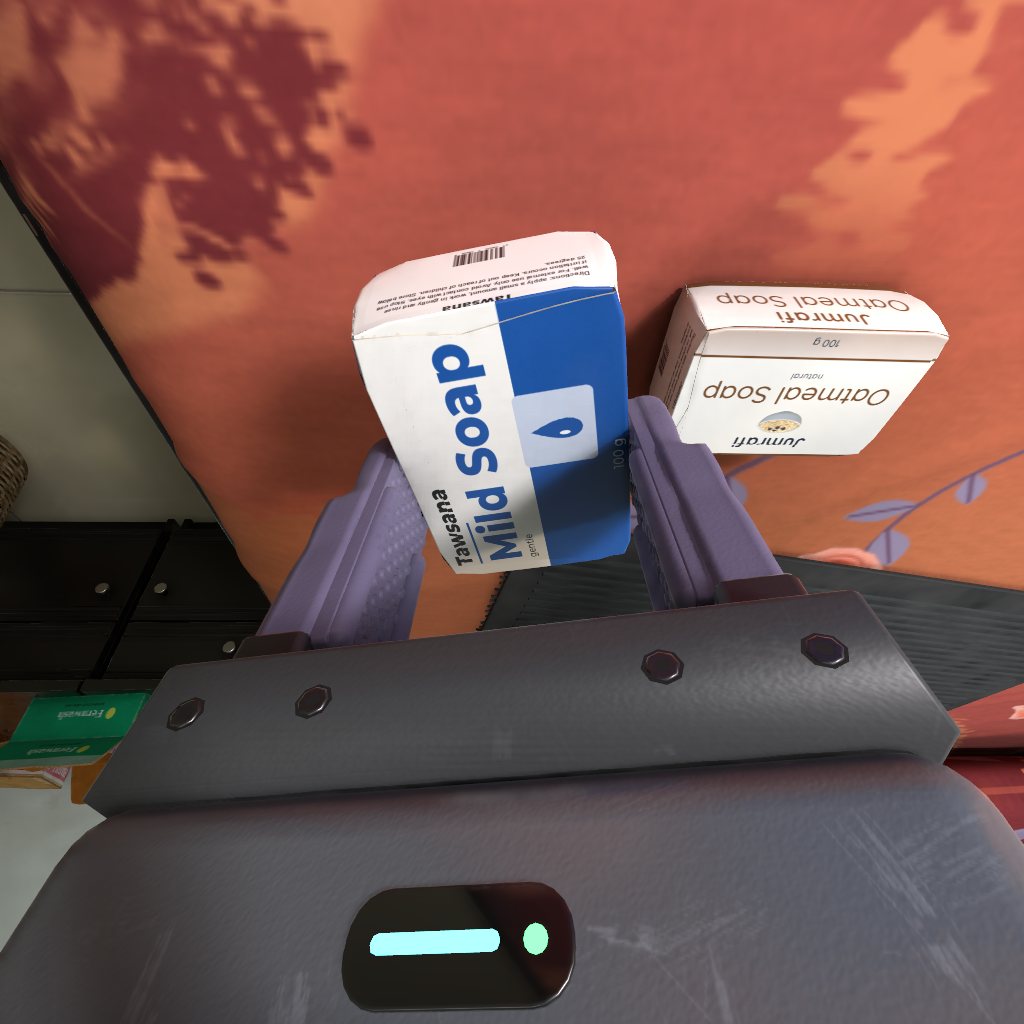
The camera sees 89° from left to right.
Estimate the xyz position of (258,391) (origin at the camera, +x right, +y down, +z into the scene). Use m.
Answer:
(-0.114, -0.054, 0.232)

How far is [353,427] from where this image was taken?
249 mm

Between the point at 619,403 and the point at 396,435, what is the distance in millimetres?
55

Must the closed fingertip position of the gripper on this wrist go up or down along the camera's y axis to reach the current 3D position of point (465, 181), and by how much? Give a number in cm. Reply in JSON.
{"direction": "up", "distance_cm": 9.3}

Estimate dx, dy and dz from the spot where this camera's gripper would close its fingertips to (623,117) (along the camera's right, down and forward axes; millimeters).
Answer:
(32, -105, 4)

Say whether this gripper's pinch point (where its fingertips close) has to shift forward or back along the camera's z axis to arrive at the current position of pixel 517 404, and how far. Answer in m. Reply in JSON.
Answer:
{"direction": "back", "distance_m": 0.030}

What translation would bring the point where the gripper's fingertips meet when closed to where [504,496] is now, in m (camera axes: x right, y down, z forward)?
(-0.004, 0.011, -0.007)

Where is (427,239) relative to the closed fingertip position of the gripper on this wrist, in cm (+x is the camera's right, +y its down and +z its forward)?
(-3.2, -8.1, 3.0)

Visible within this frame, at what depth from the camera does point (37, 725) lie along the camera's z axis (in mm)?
869

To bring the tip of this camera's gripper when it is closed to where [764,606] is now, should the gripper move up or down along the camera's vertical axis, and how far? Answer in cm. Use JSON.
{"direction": "down", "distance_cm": 2.7}

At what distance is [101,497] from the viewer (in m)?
1.111

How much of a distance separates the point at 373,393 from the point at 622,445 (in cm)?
6.3

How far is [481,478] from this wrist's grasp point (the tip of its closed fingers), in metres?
0.018

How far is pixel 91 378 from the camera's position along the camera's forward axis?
87.8cm

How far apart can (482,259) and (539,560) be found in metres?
0.090

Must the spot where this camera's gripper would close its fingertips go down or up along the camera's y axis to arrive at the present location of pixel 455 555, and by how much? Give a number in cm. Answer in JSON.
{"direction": "down", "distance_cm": 2.9}

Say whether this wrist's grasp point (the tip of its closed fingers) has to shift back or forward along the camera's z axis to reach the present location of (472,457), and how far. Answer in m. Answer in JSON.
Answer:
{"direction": "back", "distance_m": 0.018}

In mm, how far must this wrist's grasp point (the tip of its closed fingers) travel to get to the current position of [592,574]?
212

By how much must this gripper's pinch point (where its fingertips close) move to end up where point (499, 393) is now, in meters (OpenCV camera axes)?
(-0.005, -0.012, -0.032)

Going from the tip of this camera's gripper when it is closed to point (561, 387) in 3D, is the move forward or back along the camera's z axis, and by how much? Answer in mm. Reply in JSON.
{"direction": "back", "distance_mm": 33}
